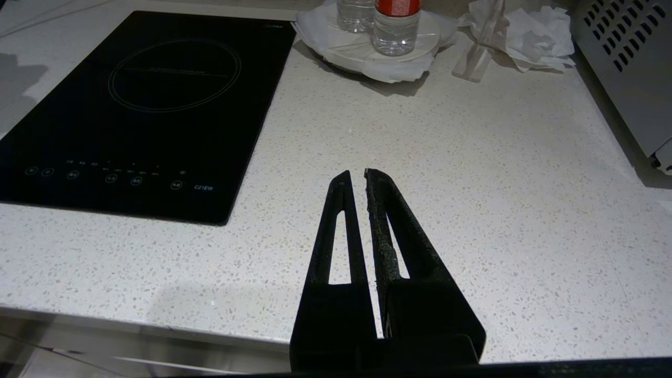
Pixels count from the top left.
From the viewpoint of this photo, the spot at pixel (517,220) is 361 mm away.
From the viewpoint of this photo, the spot at pixel (627,243) is 347 mm away.
Taking depth into account, the spot at pixel (432,213) and the spot at pixel (337,42) are 307 mm apart.
Between the spot at pixel (337,42) and the spot at pixel (432,213), the more distant from the lens is the spot at pixel (337,42).
From the viewpoint of this photo, the spot at pixel (334,92) is 486 mm away.
From the viewpoint of this photo, the spot at pixel (302,82) is 500 mm away.
